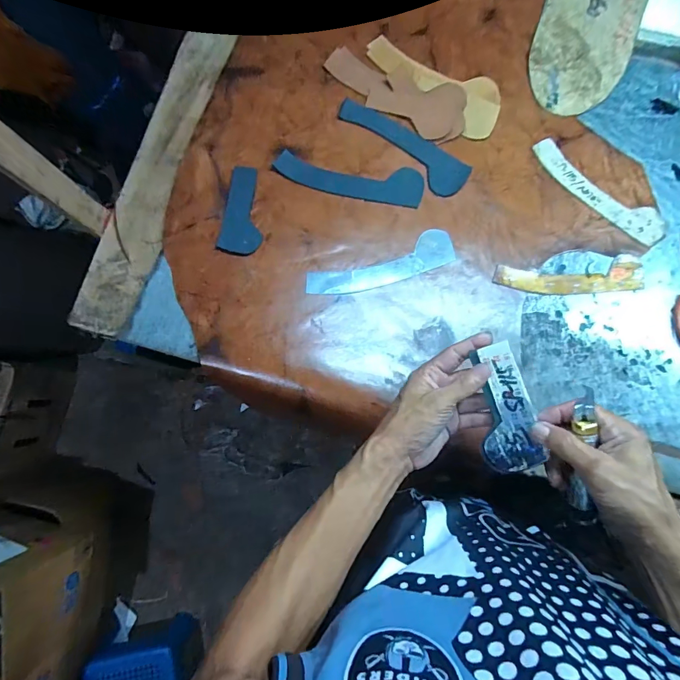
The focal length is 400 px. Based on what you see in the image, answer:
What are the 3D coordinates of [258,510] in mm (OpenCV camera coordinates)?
(-271, 569, 1344)

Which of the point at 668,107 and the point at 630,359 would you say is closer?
the point at 630,359

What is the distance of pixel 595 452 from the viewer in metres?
0.336

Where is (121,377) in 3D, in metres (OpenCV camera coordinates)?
(-0.717, 0.124, 1.318)

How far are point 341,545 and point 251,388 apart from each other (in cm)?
22.4

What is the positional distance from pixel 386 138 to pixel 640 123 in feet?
1.255

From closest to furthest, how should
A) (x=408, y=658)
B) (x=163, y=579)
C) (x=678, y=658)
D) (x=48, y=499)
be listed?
(x=408, y=658), (x=678, y=658), (x=48, y=499), (x=163, y=579)

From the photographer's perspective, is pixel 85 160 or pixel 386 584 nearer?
pixel 386 584

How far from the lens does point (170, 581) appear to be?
1304 millimetres

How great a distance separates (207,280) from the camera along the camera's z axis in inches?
20.40

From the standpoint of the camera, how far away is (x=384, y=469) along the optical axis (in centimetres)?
36.3

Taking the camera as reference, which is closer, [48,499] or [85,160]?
[48,499]

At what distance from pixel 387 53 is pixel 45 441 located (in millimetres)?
1364

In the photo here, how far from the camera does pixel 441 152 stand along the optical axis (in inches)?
21.85

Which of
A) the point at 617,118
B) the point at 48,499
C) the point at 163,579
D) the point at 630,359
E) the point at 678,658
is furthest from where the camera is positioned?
the point at 163,579

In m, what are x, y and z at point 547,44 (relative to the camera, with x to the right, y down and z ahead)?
(0.309, -0.439, 0.598)

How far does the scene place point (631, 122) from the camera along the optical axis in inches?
23.48

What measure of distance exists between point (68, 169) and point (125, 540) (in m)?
1.207

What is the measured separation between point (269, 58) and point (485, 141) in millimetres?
342

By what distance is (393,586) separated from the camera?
32.7 cm

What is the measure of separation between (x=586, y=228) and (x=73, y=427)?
146.7 cm

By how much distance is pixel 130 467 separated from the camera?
1317 millimetres

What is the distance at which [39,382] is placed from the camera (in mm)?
1225
